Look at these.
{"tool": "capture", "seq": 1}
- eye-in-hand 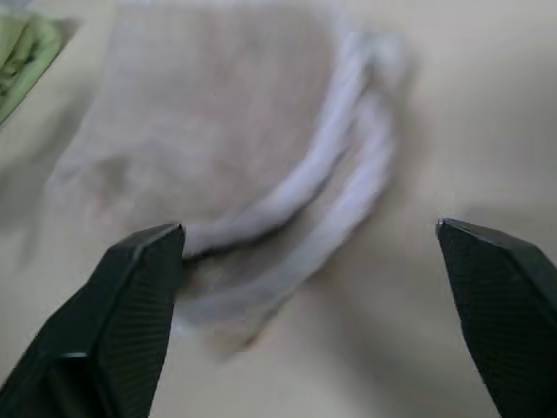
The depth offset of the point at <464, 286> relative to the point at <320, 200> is -4.0 cm.
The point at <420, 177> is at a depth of 11.6 cm.
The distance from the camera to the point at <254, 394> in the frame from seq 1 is 11.9 cm.
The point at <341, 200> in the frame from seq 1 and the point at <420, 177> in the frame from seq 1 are 2.4 cm apart.
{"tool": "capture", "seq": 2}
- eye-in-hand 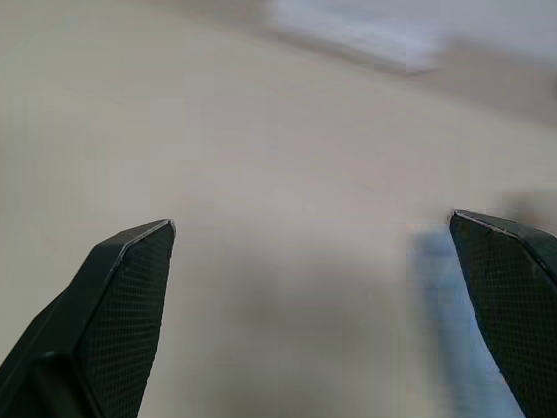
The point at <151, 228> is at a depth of 8.9 cm.
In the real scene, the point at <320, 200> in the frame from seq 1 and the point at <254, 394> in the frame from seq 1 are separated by 6.2 cm, point to point.
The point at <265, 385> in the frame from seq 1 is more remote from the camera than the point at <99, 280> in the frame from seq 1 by 5.3 cm.
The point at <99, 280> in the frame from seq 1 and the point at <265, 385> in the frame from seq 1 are 7.2 cm apart.
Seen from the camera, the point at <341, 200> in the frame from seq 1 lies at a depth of 12.2 cm.
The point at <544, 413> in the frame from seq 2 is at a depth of 6.6 cm.
